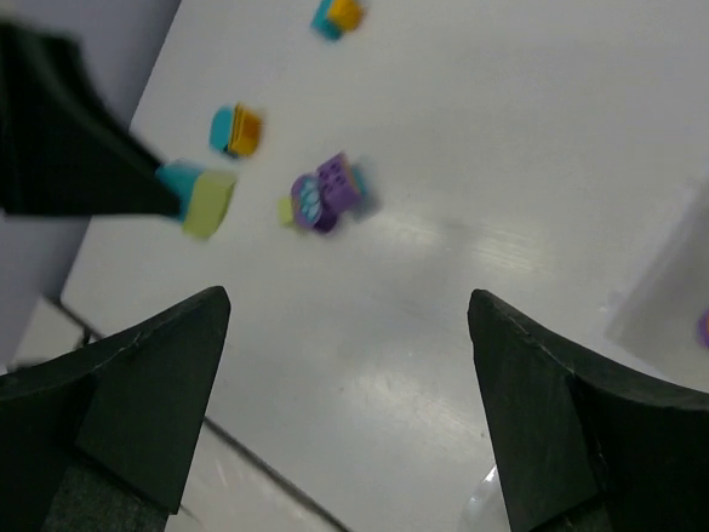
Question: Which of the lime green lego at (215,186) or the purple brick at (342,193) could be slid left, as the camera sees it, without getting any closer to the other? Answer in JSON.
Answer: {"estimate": "the lime green lego"}

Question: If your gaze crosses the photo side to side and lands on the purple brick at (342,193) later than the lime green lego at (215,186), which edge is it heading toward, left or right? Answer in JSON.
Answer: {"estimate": "right"}

